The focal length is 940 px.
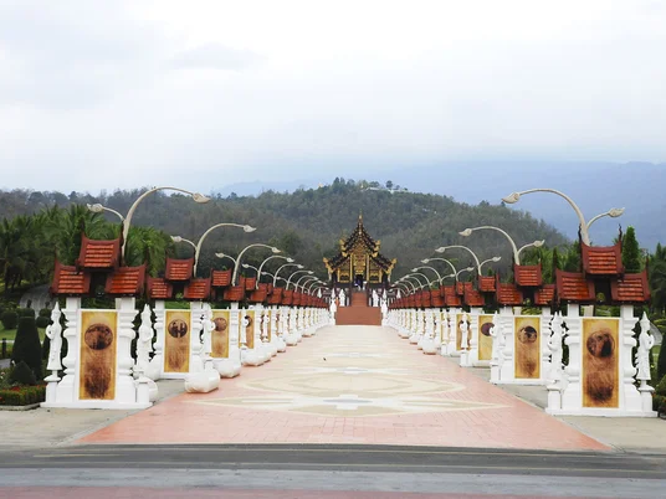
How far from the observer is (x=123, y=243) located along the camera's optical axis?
2494 centimetres

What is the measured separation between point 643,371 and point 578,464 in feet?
26.5

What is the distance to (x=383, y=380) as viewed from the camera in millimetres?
32601

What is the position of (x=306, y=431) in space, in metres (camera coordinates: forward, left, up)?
(18.79, 0.53, -3.65)

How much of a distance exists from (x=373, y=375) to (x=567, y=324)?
517 inches

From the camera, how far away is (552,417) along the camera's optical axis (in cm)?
2211

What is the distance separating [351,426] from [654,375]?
45.9ft

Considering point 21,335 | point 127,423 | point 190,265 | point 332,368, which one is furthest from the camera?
point 332,368

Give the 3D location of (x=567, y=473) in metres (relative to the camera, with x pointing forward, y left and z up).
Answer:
(13.95, -3.50, -3.35)

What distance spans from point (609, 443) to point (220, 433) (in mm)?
7497

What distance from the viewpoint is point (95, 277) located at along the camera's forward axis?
76.7 feet

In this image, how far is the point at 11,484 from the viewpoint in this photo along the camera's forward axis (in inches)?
483

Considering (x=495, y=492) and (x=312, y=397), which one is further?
(x=312, y=397)

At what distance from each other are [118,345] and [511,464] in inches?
448

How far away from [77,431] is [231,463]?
549 centimetres

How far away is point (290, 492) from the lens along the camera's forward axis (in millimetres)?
11924

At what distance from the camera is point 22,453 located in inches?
617

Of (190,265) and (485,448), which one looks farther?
(190,265)

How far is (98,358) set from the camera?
22796 mm

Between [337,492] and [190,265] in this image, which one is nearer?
[337,492]

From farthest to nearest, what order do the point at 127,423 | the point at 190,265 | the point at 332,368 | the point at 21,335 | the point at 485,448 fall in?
the point at 332,368 > the point at 190,265 > the point at 21,335 > the point at 127,423 > the point at 485,448

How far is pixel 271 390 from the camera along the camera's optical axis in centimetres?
2852

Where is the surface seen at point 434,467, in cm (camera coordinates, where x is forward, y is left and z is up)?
(1435, -155, -334)
